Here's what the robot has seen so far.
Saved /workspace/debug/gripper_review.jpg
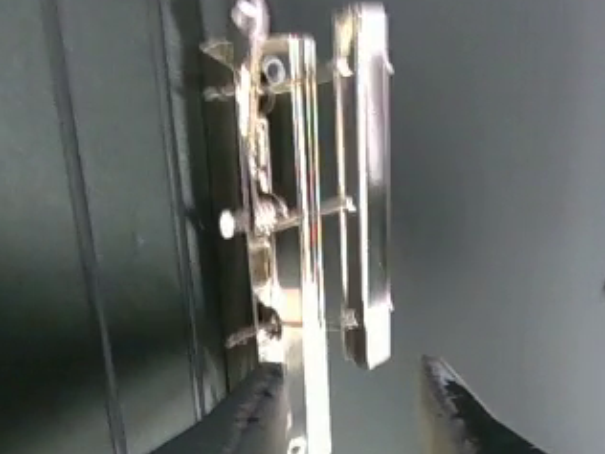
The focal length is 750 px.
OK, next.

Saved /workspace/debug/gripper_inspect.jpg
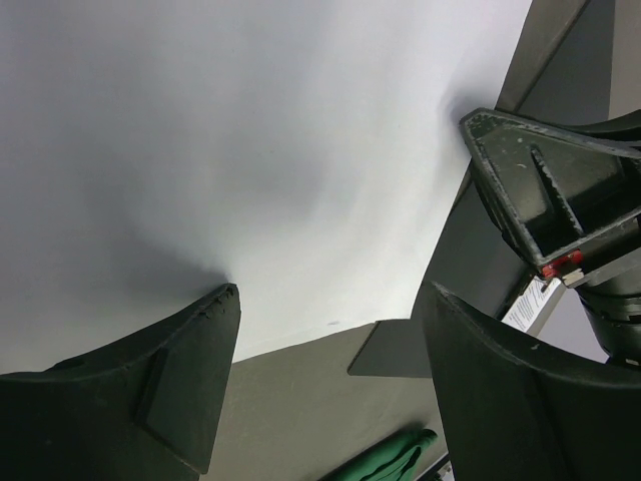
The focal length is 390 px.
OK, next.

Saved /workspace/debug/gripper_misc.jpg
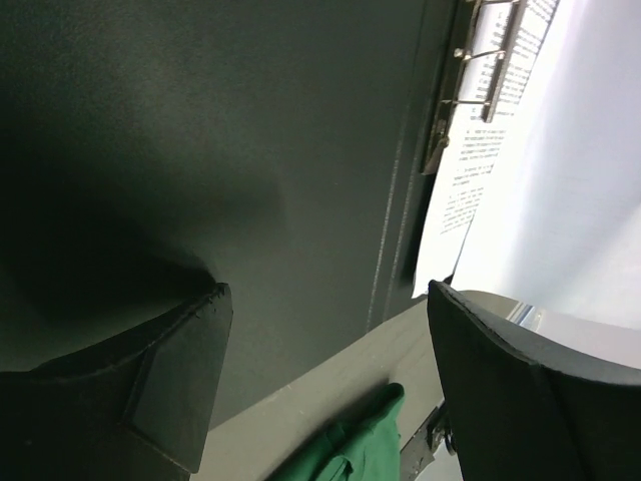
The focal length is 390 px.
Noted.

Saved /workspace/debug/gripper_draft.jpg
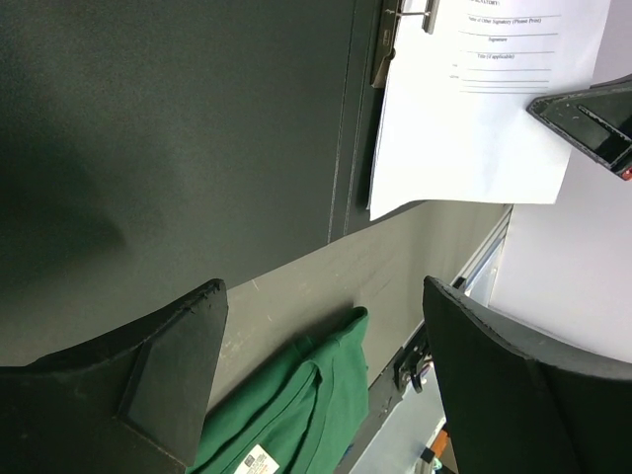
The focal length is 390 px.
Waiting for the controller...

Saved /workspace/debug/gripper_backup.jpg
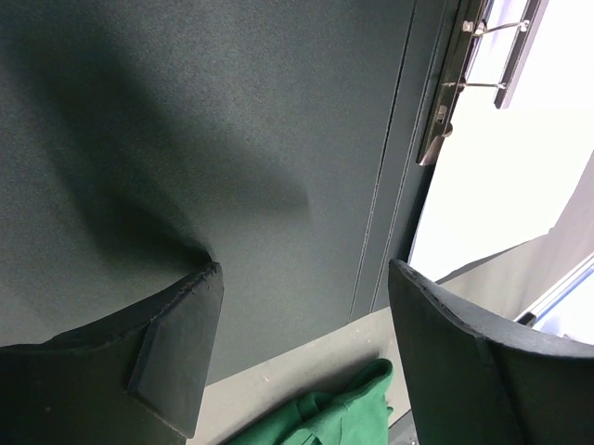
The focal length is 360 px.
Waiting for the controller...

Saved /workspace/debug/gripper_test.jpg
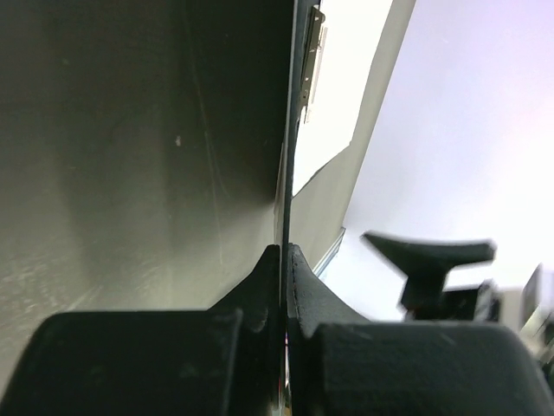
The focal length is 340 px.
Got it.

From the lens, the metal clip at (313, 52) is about 0.289 metres away.
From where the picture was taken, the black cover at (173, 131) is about 0.193 metres away.
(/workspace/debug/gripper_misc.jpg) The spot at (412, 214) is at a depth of 0.243 metres.
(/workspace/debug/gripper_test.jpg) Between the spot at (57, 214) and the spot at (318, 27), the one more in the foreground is the spot at (57, 214).
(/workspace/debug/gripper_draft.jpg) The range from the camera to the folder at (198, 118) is 0.162 metres.
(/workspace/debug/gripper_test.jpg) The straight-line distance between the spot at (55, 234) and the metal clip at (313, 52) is 0.238 metres.
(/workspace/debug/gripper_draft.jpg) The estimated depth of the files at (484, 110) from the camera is 0.322 metres.
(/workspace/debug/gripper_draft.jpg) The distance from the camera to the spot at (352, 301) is 0.339 metres.
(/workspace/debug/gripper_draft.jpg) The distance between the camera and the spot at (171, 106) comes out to 0.150 metres.
